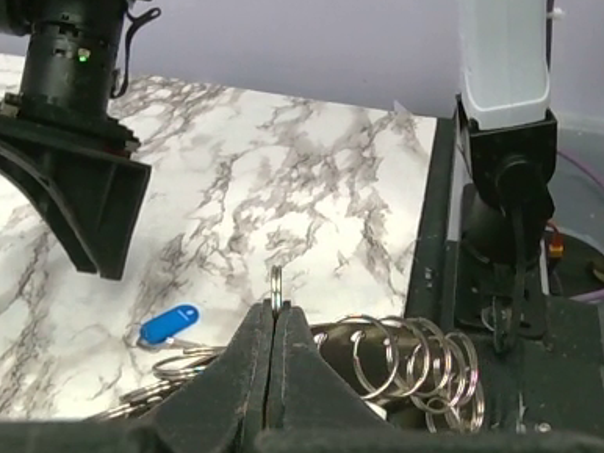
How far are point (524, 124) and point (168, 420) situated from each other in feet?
1.321

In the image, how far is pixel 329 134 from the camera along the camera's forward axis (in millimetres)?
710

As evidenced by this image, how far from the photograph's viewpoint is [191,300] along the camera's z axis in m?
0.493

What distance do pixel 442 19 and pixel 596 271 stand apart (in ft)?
1.174

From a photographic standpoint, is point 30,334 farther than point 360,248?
No

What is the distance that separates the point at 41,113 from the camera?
368 millimetres

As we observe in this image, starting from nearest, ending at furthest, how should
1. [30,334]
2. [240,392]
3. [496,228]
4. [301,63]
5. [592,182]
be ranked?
[240,392] → [30,334] → [496,228] → [592,182] → [301,63]

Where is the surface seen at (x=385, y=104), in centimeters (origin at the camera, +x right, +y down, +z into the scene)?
(11.0, -16.1, 81.3)

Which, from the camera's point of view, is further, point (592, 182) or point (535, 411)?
point (592, 182)

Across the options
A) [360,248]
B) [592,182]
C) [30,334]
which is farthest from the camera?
[592,182]

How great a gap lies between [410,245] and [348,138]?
191 millimetres

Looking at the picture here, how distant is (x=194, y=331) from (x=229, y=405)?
39.2 centimetres

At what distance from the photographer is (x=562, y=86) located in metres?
0.740

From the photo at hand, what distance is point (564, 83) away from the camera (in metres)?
0.737

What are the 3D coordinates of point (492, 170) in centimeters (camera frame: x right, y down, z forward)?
(14.0, -4.1, 45.1)

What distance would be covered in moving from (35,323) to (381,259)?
288 mm

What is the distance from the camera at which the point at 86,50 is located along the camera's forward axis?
385 millimetres

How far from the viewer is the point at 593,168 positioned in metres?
0.668

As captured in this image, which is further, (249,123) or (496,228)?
(249,123)

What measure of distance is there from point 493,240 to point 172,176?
322 millimetres

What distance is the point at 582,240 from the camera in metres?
0.573

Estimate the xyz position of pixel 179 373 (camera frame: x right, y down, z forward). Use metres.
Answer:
(-0.087, 0.105, 0.433)

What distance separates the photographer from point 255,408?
86 mm
